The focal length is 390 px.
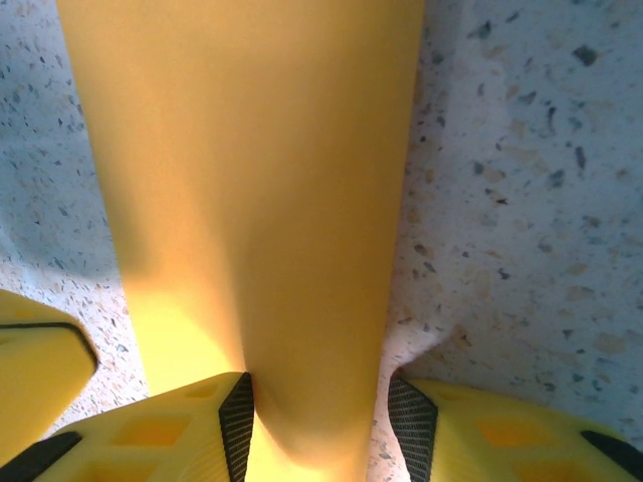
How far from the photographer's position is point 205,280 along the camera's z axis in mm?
102

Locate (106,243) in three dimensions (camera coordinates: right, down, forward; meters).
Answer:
(-0.068, 0.000, 0.122)

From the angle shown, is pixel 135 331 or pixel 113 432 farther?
pixel 135 331

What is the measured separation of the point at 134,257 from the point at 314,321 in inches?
2.45

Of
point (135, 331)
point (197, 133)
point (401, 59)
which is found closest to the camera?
point (401, 59)

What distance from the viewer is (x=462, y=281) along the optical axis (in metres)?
0.072

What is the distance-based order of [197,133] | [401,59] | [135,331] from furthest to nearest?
[135,331], [197,133], [401,59]

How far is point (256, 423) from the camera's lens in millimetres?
112

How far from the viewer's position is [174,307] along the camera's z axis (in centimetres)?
11.6

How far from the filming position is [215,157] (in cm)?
8.4

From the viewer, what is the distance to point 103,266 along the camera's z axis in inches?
5.07

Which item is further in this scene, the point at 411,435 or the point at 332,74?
the point at 411,435

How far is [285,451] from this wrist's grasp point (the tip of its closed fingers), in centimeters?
3.3

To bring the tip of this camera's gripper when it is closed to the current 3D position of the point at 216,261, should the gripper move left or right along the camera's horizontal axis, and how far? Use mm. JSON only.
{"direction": "left", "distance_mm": 28}

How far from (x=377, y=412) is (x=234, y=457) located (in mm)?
36

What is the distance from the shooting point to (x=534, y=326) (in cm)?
6.9

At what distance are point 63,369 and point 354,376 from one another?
6.7 centimetres

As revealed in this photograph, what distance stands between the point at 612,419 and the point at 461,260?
39 millimetres

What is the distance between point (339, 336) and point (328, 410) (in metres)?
0.024

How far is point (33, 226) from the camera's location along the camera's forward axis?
0.460 feet

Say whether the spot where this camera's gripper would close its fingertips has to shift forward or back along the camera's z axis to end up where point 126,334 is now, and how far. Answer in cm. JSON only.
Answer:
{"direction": "forward", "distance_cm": 4.8}

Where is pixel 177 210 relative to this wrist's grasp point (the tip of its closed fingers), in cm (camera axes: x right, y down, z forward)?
(-3.7, -4.3, 0.4)

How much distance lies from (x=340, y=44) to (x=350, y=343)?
0.060 meters

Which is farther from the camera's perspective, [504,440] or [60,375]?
[60,375]

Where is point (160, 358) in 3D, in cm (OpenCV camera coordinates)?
(-5.6, 3.9, 13.5)

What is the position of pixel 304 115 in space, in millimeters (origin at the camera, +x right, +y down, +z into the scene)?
(-3, -23, 70)

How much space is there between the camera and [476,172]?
0.208 ft
